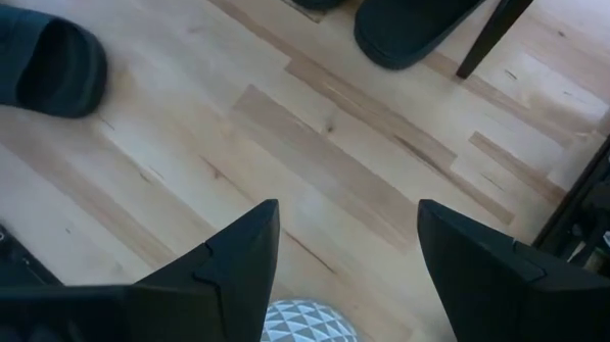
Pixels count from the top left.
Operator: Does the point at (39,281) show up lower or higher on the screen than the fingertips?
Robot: The point at (39,281) is lower in the photo.
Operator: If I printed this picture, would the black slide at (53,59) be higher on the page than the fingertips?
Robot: Yes.
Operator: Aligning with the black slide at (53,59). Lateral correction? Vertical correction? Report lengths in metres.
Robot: Move the gripper 0.291m left and 0.033m up.
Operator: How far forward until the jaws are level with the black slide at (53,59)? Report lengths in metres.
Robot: Approximately 0.254m.
